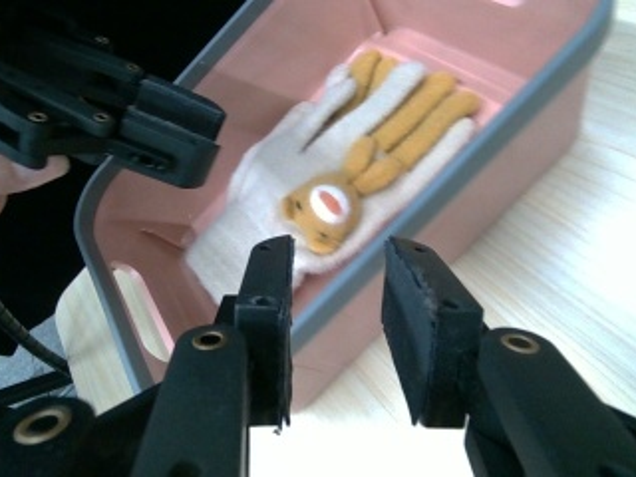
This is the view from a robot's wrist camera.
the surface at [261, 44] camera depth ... 288 millimetres
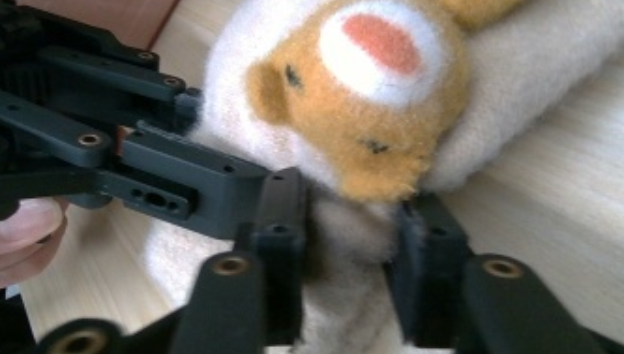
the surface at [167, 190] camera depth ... 112 millimetres
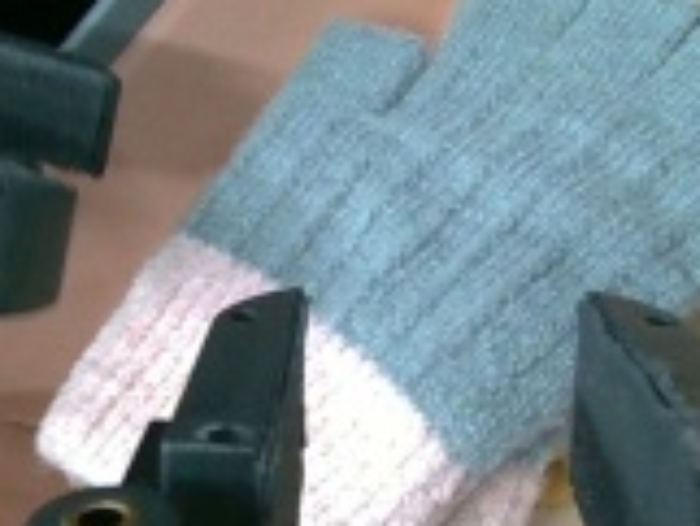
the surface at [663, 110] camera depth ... 180 millimetres
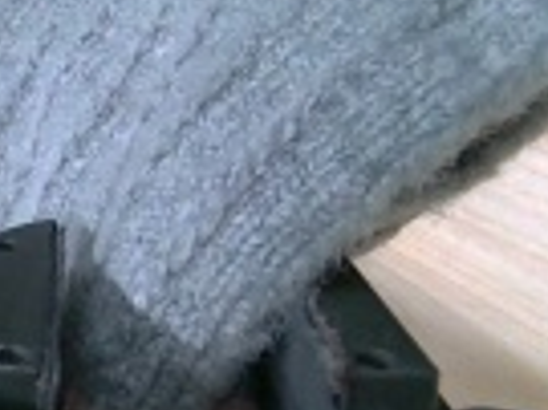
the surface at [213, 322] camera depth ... 91 millimetres
